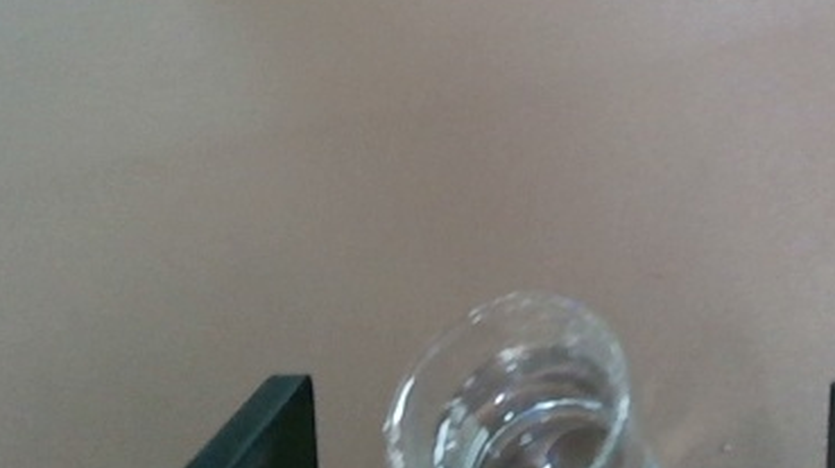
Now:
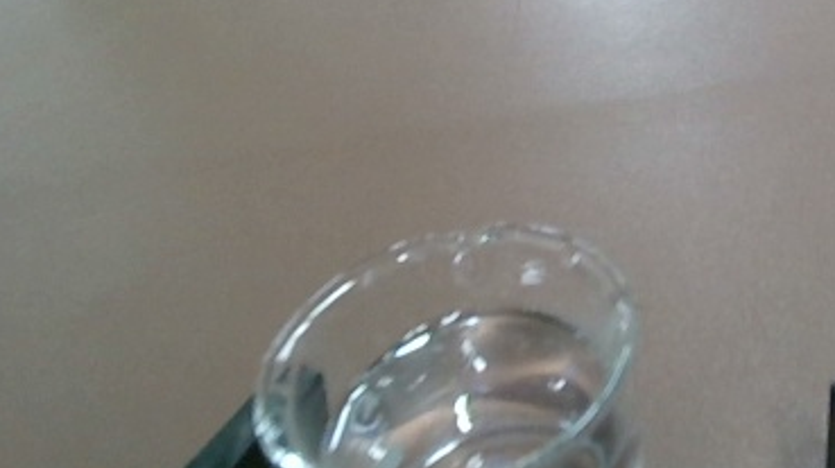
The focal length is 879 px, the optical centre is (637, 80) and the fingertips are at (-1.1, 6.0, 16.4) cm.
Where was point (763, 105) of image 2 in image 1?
[784, 64]
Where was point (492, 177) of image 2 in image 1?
[547, 145]
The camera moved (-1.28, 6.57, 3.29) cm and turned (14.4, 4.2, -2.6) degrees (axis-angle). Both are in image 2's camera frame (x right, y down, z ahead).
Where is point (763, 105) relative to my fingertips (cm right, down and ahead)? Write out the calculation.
Match in image 1: (784, 64)
Lens distortion: small
Without the rotation = (784, 64) rotated by (-14.4, -4.2, 2.6) degrees = (717, 293)
Shift in y = 293 - 105 = 188 px
Pixels from centre = 293 - 80 = 213 px
Depth = (focal length · move down - pixels from centre · move ahead) / shift = (879 · 6.57 - 213 · 3.29) / 188 = (5775.03 - 700.77) / 188 = 5074.26 / 188 = 27.0 cm
Right of the camera = (x - centre x) · depth / focal length = (763 - 637) · 27.0 / 879 = 3.9 cm
Down from the camera = (y - centre y) · depth / focal length = (105 - 80) · 27.0 / 879 = 0.8 cm
Offset = (right, down, depth) - fingertips = (3.9, 0.8, 27.0) - (-1.1, 6.0, 16.4) = (5.0, -5.2, 10.6) cm
Between the fingers? no
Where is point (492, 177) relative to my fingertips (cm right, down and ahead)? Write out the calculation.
Match in image 1: (547, 145)
Lens distortion: small
Without the rotation = (547, 145) rotated by (-14.4, -4.2, 2.6) degrees = (466, 372)
Shift in y = 372 - 177 = 195 px
Pixels from centre = 372 - 80 = 292 px
Depth = (focal length · move down - pixels from centre · move ahead) / shift = (879 · 6.57 - 292 · 3.29) / 195 = (5775.03 - 960.68) / 195 = 4814.35 / 195 = 24.7 cm
Right of the camera = (x - centre x) · depth / focal length = (492 - 637) · 24.7 / 879 = -4.1 cm
Down from the camera = (y - centre y) · depth / focal length = (177 - 80) · 24.7 / 879 = 2.7 cm
Offset = (right, down, depth) - fingertips = (-4.1, 2.7, 24.7) - (-1.1, 6.0, 16.4) = (-3.0, -3.3, 8.3) cm
Between the fingers? no
